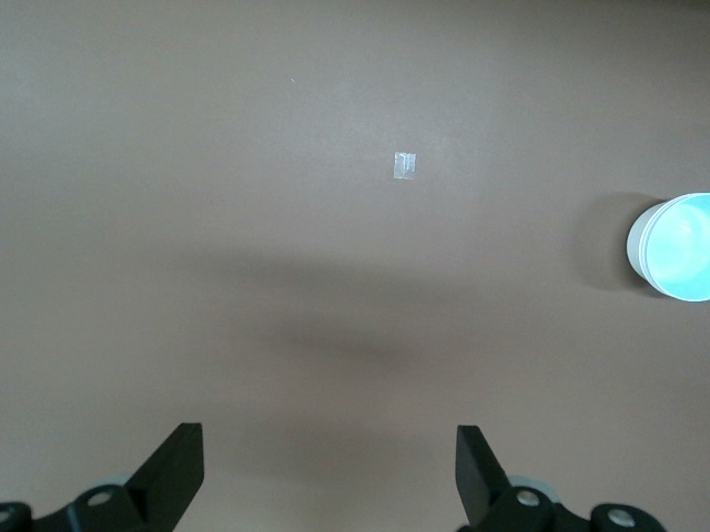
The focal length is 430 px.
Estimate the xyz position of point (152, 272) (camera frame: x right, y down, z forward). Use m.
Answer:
(-0.258, 0.002, 0.535)

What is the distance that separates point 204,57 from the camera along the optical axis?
492mm

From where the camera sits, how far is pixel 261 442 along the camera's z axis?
0.572 metres

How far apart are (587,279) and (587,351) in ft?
0.307

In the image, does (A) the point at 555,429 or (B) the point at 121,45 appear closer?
(B) the point at 121,45

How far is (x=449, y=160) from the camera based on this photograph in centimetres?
50.7

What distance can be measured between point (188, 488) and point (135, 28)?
53.3 centimetres

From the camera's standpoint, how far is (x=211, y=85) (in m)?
0.497

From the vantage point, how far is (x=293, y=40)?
487 millimetres

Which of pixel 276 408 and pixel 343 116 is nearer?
pixel 343 116

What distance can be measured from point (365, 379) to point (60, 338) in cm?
39.9

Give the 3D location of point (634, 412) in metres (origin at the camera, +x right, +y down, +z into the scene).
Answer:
(0.359, 0.185, 0.555)

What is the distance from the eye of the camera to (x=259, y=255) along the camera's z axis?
0.529m

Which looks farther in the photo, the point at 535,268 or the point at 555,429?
the point at 555,429

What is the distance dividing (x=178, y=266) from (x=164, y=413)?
201mm

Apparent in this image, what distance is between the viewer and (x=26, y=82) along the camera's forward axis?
500mm

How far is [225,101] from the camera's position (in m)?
0.500
